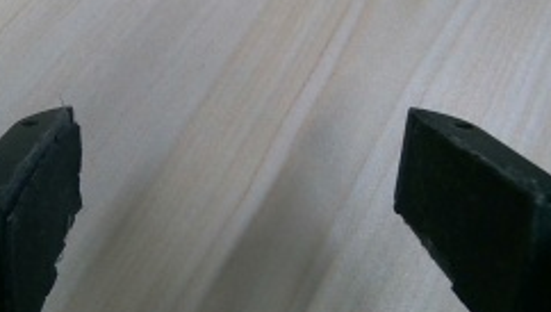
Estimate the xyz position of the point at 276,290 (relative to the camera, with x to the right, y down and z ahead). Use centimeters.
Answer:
(0.0, 3.3, 12.9)

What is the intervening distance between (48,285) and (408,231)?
93mm

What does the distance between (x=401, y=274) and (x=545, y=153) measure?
55mm

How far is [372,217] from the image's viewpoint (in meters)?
0.137

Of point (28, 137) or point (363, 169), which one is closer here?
point (28, 137)

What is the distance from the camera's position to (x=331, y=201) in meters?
0.136

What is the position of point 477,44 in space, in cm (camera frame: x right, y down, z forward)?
(5.9, -3.4, 15.5)

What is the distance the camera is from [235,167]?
133 mm

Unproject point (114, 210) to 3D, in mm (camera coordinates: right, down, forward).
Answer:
(-41, 14, 124)

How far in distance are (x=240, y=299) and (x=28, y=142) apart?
0.231 feet

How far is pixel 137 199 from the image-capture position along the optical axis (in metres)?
0.126

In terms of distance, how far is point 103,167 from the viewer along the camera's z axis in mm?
125

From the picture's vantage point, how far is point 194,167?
13.0 cm

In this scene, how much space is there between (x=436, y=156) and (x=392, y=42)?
6.6 cm

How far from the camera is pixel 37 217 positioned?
71 millimetres

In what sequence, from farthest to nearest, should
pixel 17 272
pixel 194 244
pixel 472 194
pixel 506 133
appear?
1. pixel 506 133
2. pixel 194 244
3. pixel 472 194
4. pixel 17 272

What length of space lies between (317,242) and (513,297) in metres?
0.060

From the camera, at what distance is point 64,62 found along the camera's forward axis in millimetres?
129

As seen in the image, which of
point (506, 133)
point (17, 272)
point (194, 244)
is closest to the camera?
point (17, 272)

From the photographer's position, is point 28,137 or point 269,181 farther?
point 269,181

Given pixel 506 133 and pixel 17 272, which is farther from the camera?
pixel 506 133

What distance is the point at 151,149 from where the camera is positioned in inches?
5.08

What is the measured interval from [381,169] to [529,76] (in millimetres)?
55
